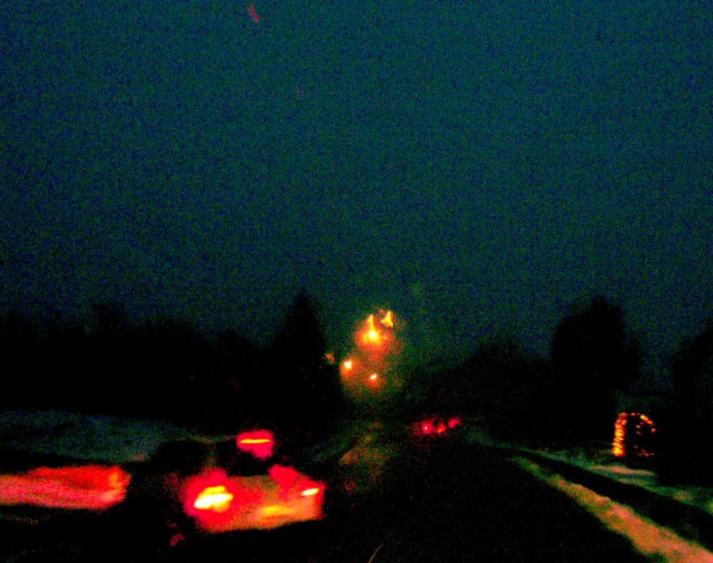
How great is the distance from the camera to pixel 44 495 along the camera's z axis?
43.6 ft

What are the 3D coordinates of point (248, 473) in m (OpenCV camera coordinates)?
(-1.26, 2.28, 8.12)

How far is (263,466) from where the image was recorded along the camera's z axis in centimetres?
823

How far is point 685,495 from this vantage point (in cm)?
1133

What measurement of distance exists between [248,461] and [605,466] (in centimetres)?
1471

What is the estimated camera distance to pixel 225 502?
788cm

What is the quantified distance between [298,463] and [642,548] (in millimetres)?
4352

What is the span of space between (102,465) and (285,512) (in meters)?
7.97

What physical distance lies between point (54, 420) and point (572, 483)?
49.2ft

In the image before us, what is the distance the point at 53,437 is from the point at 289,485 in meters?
11.8

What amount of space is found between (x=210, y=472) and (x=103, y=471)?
7.47m

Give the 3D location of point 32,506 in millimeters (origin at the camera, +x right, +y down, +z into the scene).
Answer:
(-5388, 3853, 12196)

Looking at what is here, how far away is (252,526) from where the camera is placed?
7.92 metres

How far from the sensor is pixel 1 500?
12632 millimetres

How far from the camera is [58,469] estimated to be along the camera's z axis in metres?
15.4

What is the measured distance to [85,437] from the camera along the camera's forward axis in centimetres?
1864

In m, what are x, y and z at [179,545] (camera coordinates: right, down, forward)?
(-2.08, 3.11, 8.08)

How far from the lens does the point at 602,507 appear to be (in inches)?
397
